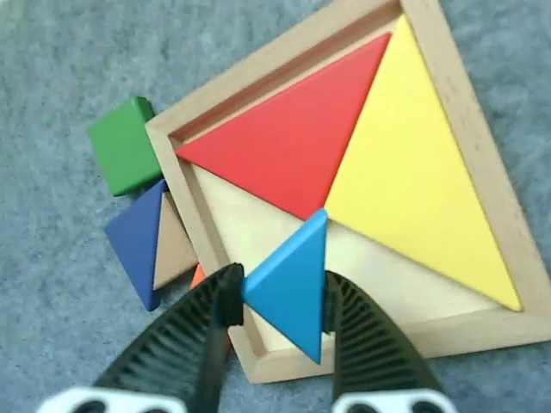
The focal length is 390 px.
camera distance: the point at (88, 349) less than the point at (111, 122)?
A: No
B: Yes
A: No
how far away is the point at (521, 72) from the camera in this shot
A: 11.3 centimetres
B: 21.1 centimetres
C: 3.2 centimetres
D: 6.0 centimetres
A: 11.3 centimetres
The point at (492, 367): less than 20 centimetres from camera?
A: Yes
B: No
A: Yes
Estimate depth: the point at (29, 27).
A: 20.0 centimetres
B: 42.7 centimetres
A: 20.0 centimetres
